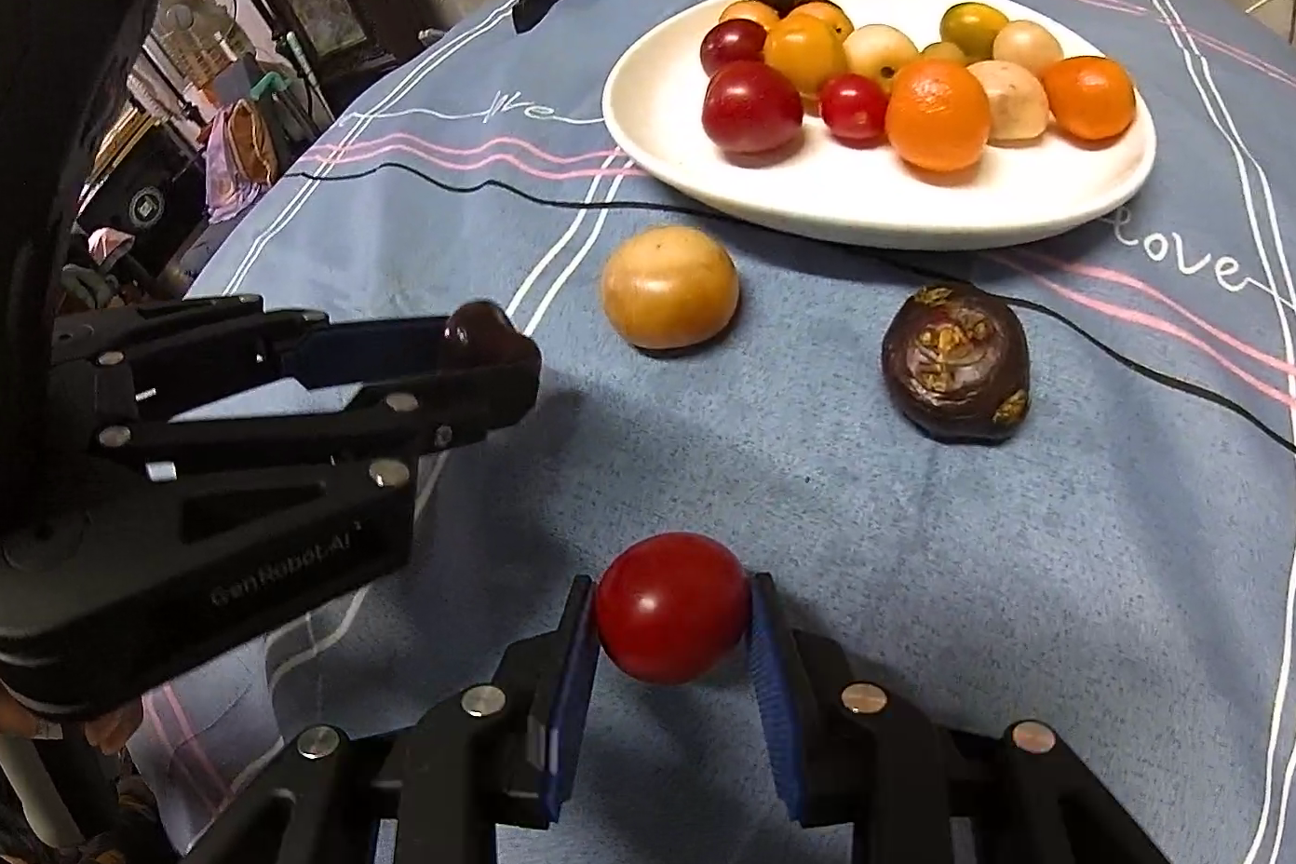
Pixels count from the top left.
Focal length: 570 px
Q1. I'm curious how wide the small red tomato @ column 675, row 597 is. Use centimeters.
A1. 3.0 cm

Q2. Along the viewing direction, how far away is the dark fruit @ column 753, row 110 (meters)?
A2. 0.189 m

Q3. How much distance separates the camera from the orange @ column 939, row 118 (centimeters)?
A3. 16.2 cm

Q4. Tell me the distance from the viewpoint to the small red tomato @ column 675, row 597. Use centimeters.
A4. 10.2 cm

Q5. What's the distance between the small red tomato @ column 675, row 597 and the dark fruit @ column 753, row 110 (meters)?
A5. 0.180 m

